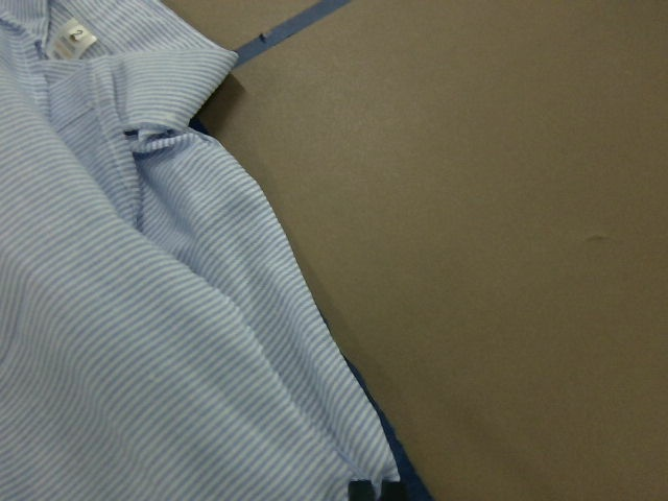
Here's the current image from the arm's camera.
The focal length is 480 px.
What is the distance between the camera and the spot at pixel 24,380? Its depth is about 167 millimetres.
In this photo, does the spot at pixel 4,321 lie less than 300 millimetres from the point the shot was taken from? Yes.
Given the spot at pixel 352,447 and the spot at pixel 25,57, return the one closer to the camera. The spot at pixel 352,447.
From this vantage point, how far off is the spot at pixel 87,358? That's 155 millimetres.
Could you estimate how far the spot at pixel 638,354 is from the camera? Estimated at 163 millimetres.
